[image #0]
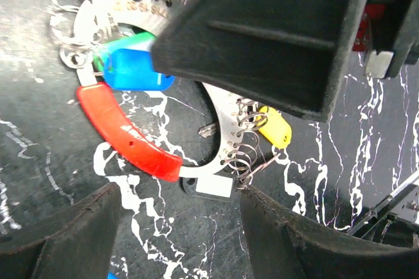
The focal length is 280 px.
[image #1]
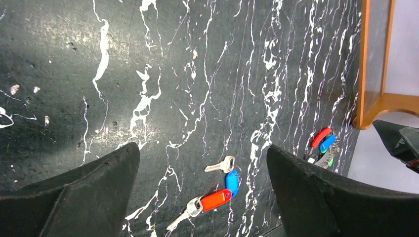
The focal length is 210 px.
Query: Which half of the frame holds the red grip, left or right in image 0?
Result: Left.
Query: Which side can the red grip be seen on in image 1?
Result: Right.
